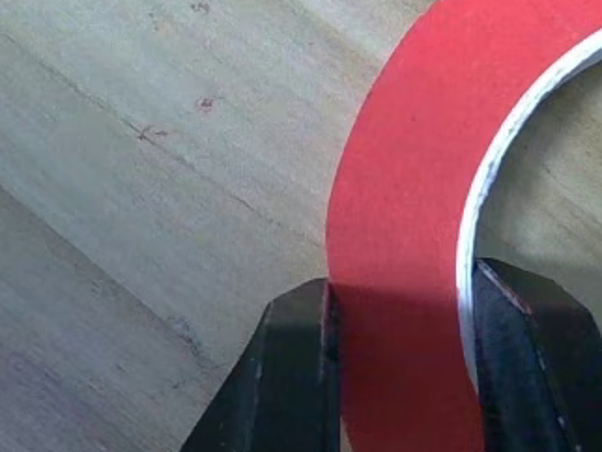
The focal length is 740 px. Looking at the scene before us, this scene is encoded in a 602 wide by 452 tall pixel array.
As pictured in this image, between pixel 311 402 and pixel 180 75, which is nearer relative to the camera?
pixel 311 402

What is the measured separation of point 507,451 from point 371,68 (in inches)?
2.32

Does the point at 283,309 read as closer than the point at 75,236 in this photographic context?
Yes

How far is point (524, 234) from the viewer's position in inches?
4.16

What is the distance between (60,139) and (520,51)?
0.067m

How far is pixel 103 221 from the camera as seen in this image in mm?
108

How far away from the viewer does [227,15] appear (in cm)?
11.1

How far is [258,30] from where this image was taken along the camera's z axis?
4.37 inches

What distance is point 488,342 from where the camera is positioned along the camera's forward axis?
3.47 inches

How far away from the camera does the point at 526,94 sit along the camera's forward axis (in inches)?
3.85

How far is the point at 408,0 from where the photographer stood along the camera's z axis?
11.1 centimetres

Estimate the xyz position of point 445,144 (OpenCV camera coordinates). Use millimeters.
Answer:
(20, -11, 98)

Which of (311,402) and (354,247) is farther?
(354,247)

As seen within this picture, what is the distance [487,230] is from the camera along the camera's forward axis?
106mm

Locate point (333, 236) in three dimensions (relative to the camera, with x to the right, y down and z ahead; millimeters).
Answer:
(5, 1, 101)

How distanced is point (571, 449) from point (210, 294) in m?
0.058

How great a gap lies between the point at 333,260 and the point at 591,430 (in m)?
0.044

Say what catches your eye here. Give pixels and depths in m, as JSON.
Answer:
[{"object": "big red tape", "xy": [401, 167], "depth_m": 0.099}]
